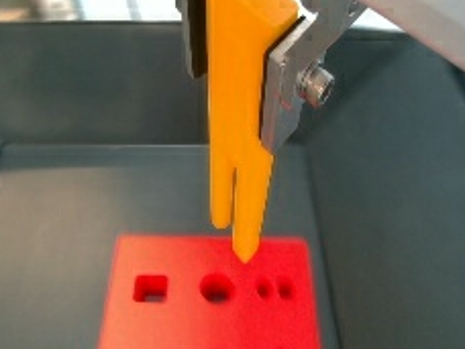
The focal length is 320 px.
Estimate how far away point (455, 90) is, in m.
0.371
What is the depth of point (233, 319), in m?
0.345
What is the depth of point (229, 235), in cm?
44.4
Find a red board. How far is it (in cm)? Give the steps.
Pixel: (186, 321)
Edge pixels: (105, 325), (317, 325)
Size in the image = 317 - 105 = 212 px
True size ≈ 22.8 cm
Depth = focal length * true size / size in the image = 320 * 22.8 / 212 = 34.4 cm
